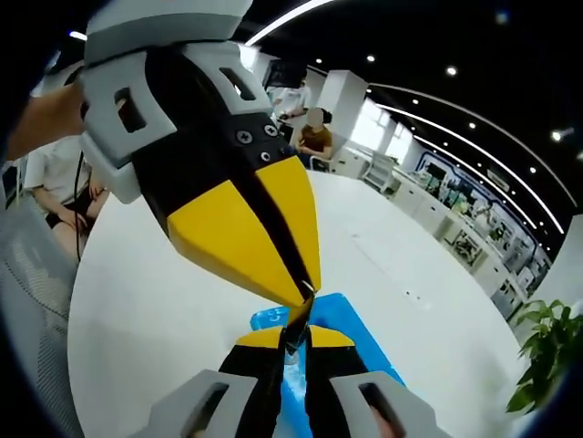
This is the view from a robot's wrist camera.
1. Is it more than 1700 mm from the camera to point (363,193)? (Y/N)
N
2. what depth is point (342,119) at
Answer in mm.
3487 mm
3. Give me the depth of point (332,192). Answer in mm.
716 mm
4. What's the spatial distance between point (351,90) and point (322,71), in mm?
897 mm
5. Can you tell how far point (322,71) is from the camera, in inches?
128.3 in
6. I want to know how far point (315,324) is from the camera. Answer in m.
0.239 m
